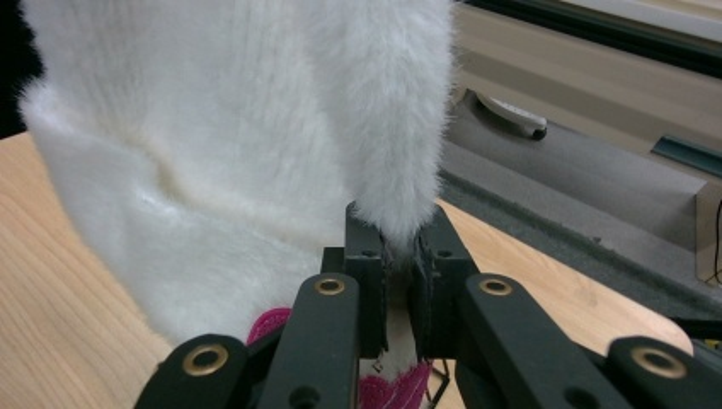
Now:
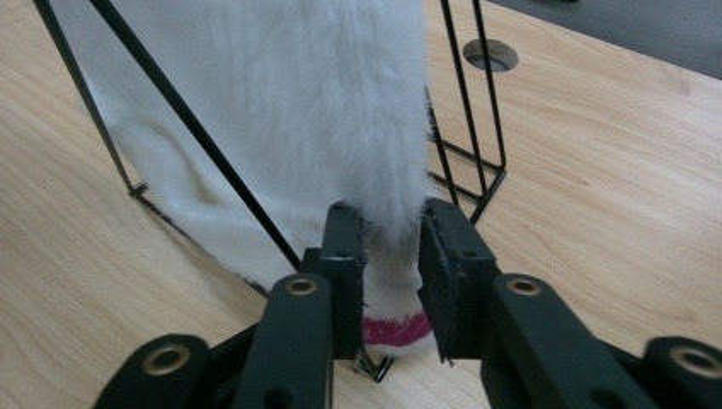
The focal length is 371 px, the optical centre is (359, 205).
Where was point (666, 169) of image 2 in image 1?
hidden
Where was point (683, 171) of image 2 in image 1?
hidden
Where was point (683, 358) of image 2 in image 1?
on the gripper
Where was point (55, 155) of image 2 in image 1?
[88, 340]
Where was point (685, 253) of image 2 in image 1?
out of view
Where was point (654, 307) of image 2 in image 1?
out of view
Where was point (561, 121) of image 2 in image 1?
hidden
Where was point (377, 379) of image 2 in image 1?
out of view
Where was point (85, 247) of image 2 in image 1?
out of view
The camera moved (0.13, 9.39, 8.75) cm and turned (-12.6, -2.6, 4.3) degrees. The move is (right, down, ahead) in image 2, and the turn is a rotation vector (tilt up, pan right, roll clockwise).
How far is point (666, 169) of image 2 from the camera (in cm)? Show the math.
Same point in image 1: hidden, so can't triangulate
Depth by eye ≈ 25.8 cm
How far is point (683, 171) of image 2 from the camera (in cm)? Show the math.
Same point in image 1: hidden, so can't triangulate
Depth by eye ≈ 25.7 cm
